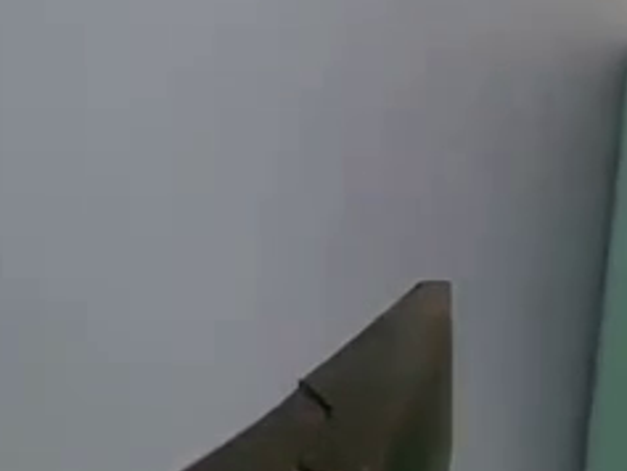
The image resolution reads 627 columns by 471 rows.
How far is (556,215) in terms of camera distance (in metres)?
0.301

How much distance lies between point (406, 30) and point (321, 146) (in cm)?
5.5

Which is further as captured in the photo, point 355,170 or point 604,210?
point 604,210

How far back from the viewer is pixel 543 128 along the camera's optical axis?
1.001ft

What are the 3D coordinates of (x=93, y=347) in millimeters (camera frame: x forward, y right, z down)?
(215, -49, 26)

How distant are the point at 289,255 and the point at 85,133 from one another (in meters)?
0.062

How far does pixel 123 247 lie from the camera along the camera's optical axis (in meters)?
0.222

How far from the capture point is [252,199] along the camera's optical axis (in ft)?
0.790

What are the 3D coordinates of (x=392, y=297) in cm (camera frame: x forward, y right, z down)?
(26.0, 2.4, 1.8)

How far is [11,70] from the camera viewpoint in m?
0.215

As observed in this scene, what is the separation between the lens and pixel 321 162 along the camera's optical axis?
0.833ft

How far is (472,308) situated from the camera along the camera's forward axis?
0.900 ft

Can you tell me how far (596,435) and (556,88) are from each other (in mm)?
126

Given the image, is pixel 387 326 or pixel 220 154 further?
pixel 220 154

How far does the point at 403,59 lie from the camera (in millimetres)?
275

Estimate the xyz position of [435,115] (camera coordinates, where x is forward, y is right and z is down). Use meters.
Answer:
(0.279, 0.040, -0.040)

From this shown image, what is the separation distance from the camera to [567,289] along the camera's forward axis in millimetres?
298

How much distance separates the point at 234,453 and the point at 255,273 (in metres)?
0.172

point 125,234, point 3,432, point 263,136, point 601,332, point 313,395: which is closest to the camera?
point 313,395

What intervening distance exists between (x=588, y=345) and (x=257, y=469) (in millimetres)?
258

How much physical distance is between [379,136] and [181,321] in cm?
8.4

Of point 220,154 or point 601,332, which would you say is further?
point 601,332

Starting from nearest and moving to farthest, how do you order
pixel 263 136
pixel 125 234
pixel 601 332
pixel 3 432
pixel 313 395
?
pixel 313 395
pixel 3 432
pixel 125 234
pixel 263 136
pixel 601 332
